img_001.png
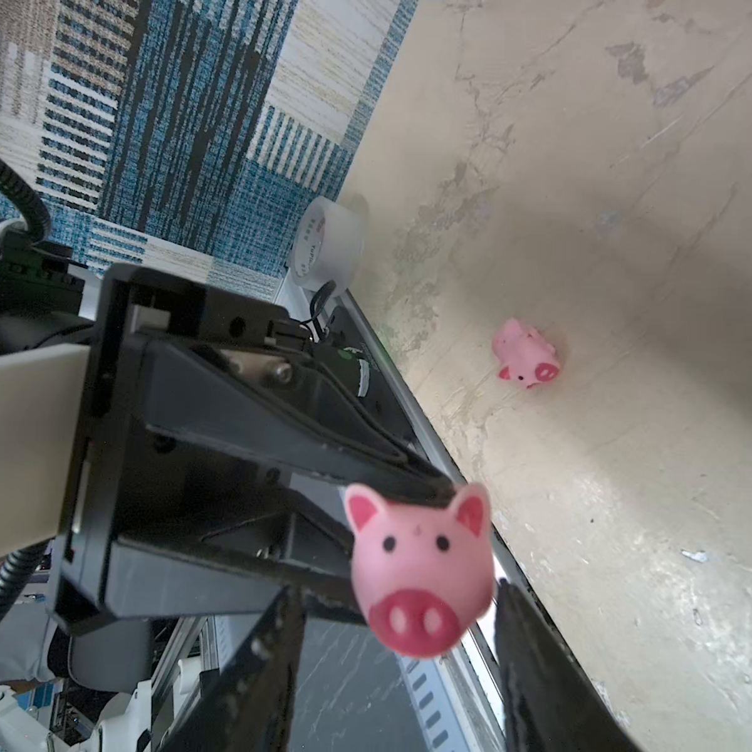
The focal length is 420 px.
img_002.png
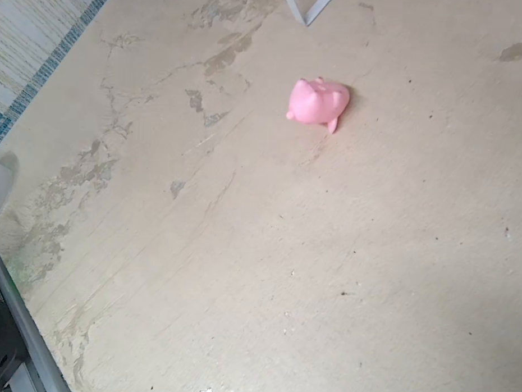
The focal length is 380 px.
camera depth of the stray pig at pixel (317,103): 10.4 inches
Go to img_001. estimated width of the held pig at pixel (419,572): 1.2 inches
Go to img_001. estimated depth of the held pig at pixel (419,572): 3.4 inches
